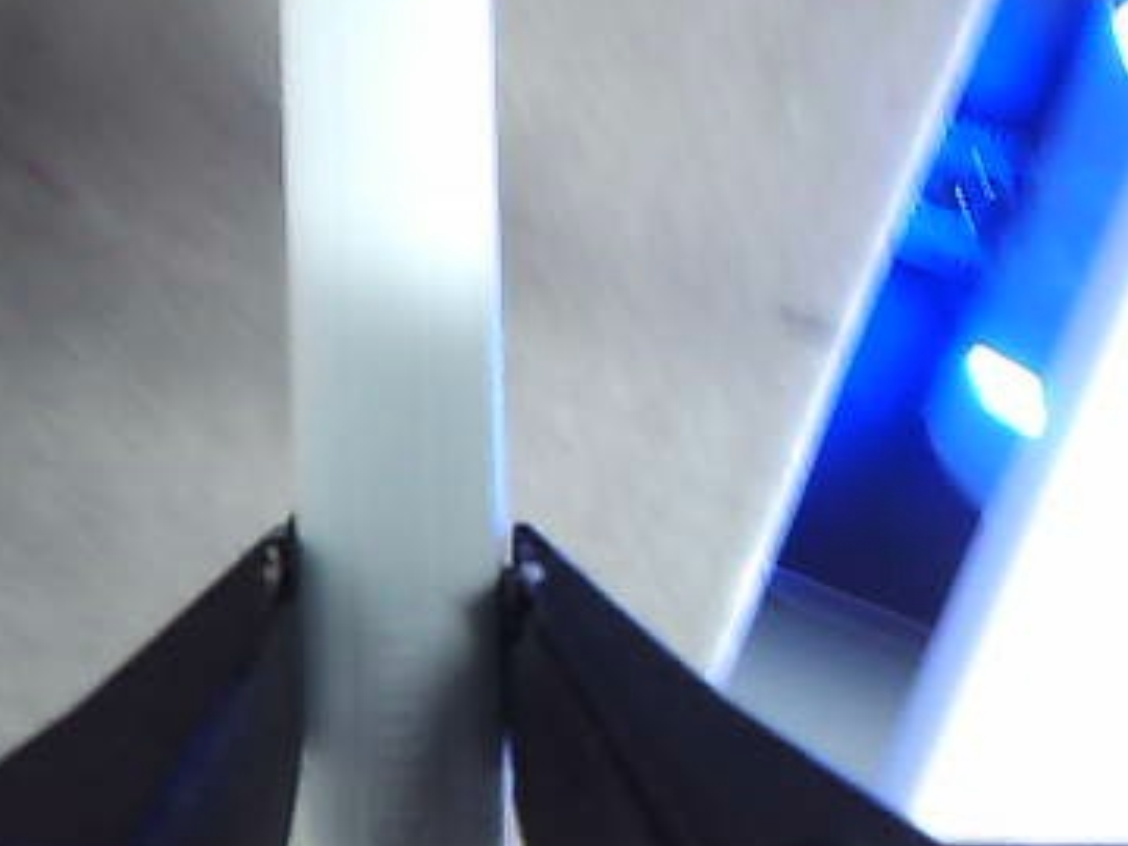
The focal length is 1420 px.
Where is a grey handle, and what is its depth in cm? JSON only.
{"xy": [390, 161], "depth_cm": 11.2}
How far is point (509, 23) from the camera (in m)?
0.250
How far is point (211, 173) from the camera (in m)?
0.257
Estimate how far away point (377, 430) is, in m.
0.114
